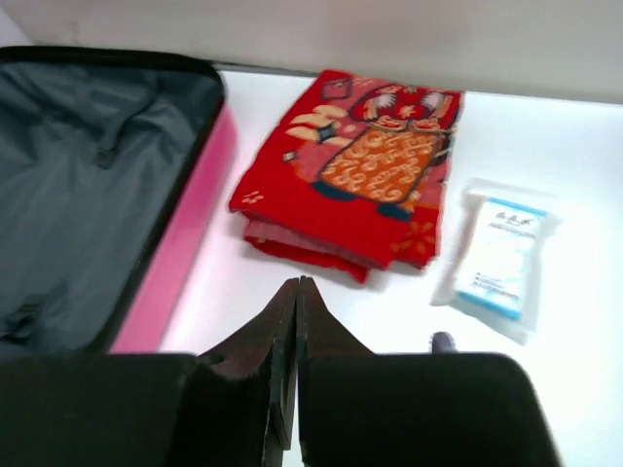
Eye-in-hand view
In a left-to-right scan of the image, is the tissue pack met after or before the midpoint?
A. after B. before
A. after
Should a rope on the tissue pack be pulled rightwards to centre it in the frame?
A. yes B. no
B. no
